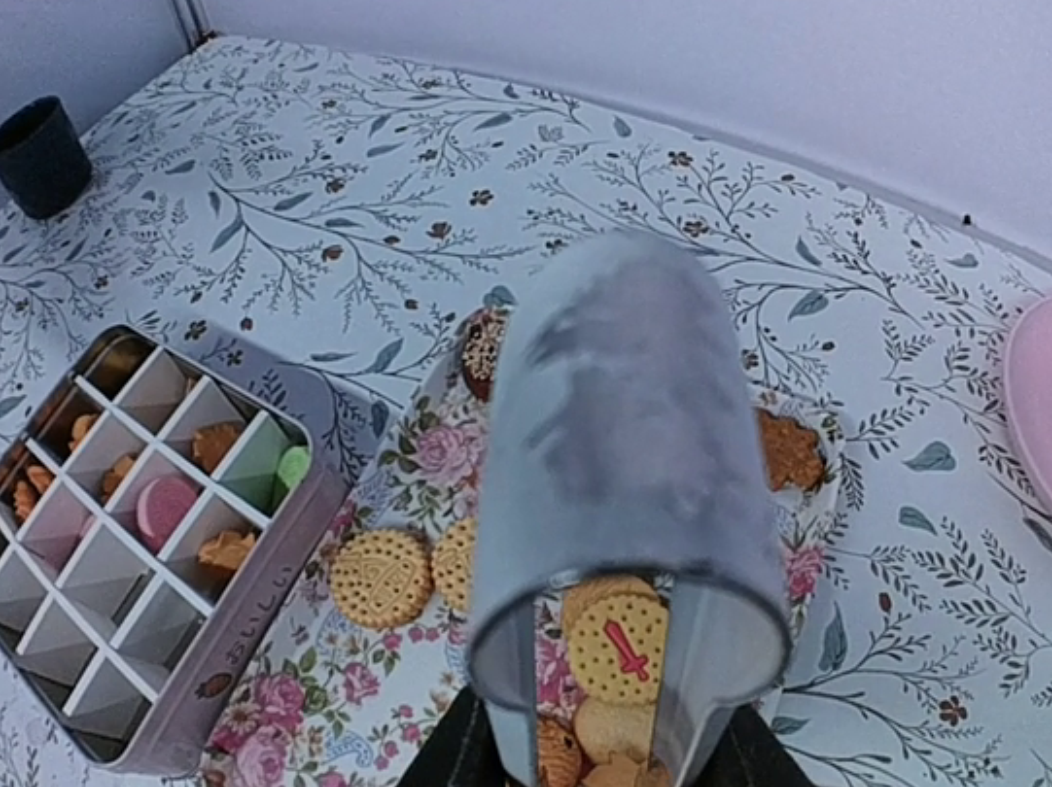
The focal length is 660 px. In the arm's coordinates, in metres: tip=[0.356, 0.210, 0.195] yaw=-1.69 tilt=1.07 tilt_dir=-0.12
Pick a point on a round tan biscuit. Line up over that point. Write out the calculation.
Round tan biscuit: pixel (382, 574)
Going straight down, the gripper lands at: (599, 759)
Offset right in the picture ≈ -0.095 m
Offset up in the picture ≈ 0.079 m
Picture right, in the arm's axes = (cos(yaw), sin(yaw)) = (cos(-1.69), sin(-1.69)) = (-0.119, -0.993)
Picture up, in the arm's axes = (-sin(yaw), cos(yaw)) = (0.993, -0.119)
Move = offset right × picture right + offset up × picture up = -0.095 × (-0.119, -0.993) + 0.079 × (0.993, -0.119) = (0.090, 0.085) m
Goal = tip + move = (0.356, 0.210) + (0.090, 0.085) = (0.446, 0.295) m
Length of the move = √(0.090² + 0.085²) = 0.124 m
Lined up before moving (within 0.02 m)? 0.124 ≥ 0.02, so no
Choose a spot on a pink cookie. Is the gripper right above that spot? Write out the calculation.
Pink cookie: pixel (166, 500)
Going straight down, the gripper lands at: (599, 759)
Offset right in the picture ≈ -0.202 m
Offset up in the picture ≈ 0.098 m
Picture right, in the arm's axes = (cos(yaw), sin(yaw)) = (cos(-1.69), sin(-1.69)) = (-0.119, -0.993)
Picture up, in the arm's axes = (-sin(yaw), cos(yaw)) = (0.993, -0.119)
Move = offset right × picture right + offset up × picture up = -0.202 × (-0.119, -0.993) + 0.098 × (0.993, -0.119) = (0.121, 0.189) m
Goal = tip + move = (0.356, 0.210) + (0.121, 0.189) = (0.477, 0.399) m
Length of the move = √(0.121² + 0.189²) = 0.224 m
Lined up (within 0.02 m)? 0.224 ≥ 0.02, so no
